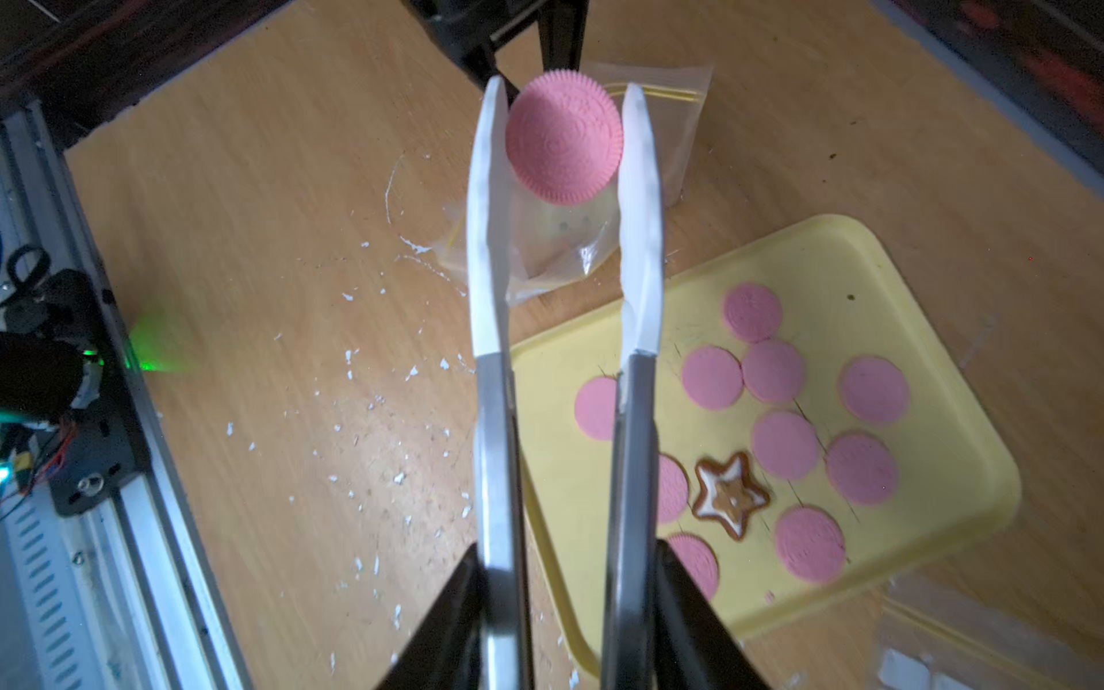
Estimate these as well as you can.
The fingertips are 7.4 inches off the table.
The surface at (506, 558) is 8.3 inches above the table.
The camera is 11.5 inches above the table.
